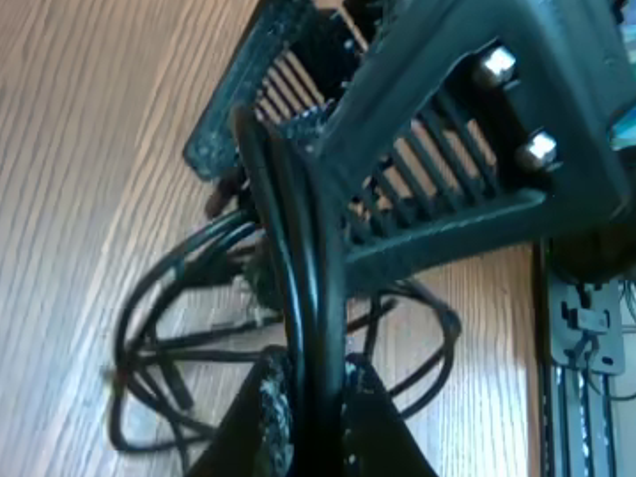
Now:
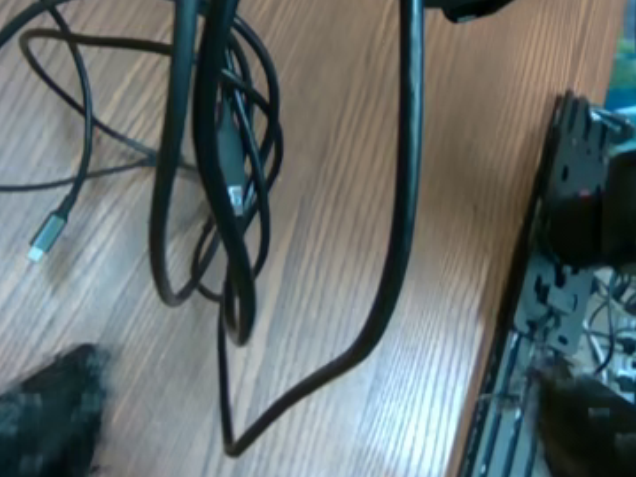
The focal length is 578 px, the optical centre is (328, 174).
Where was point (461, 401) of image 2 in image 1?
[525, 454]
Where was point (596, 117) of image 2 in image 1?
hidden
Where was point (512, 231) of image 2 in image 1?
[525, 263]
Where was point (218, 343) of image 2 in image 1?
hidden
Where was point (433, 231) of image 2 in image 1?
[445, 287]
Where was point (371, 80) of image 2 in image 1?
hidden
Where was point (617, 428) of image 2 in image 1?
on the gripper
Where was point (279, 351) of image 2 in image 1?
hidden
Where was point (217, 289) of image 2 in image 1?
hidden
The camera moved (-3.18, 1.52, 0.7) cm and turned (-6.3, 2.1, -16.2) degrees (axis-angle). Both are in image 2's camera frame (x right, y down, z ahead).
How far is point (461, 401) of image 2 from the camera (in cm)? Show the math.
Match in image 1: (525, 454)
Lens distortion: small
Corrected for the turn = (525, 454) rotated by (6.3, -2.1, 16.2) degrees = (421, 415)
Parallax in x = 421 - 461 = -40 px
Pixels from centre = 421 - 328 = 93 px
Depth = (focal length * move right - pixels from centre * move ahead) / parallax = (578 * (-3.18) - 93 * 0.7) / (-40) = (-1838.04 - 65.1) / (-40) = -1903.14 / (-40) = 47.6 cm
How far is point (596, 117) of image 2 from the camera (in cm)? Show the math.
Match in image 1: hidden, so can't triangulate
Depth ~ 57.3 cm
